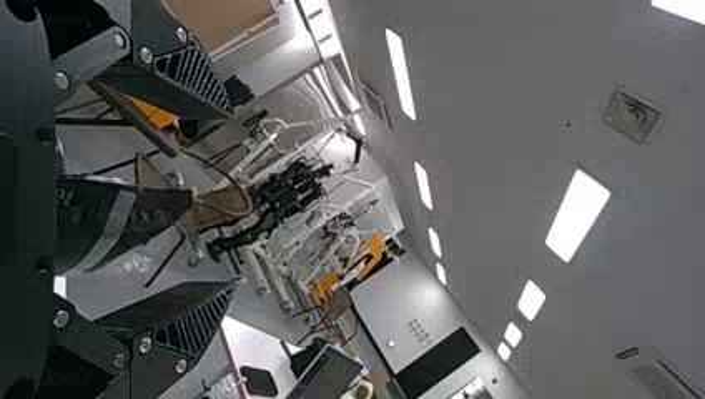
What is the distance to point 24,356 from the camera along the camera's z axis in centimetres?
8.3

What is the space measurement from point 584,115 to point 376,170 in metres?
5.056

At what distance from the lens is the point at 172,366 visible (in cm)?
12.8

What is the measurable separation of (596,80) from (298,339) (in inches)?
144.85

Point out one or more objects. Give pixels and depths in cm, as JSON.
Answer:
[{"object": "dark packet", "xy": [113, 223], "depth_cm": 16.8}]

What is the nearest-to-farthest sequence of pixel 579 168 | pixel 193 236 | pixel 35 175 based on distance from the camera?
pixel 35 175
pixel 579 168
pixel 193 236

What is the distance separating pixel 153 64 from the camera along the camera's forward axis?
0.433ft

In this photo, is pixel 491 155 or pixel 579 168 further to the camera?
pixel 491 155

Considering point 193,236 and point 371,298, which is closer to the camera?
point 193,236

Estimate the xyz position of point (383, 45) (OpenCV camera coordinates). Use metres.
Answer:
(0.292, -1.778, 4.206)

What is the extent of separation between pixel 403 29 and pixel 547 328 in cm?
420.8

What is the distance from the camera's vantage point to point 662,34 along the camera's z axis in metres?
1.532

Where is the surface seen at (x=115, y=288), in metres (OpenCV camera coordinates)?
(-1.296, 0.485, 1.913)

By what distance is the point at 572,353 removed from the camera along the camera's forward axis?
178.63 inches

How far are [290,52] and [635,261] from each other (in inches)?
183.44

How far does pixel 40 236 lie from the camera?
85 mm

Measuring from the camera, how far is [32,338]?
0.273ft

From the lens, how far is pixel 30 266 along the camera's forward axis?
0.082 metres
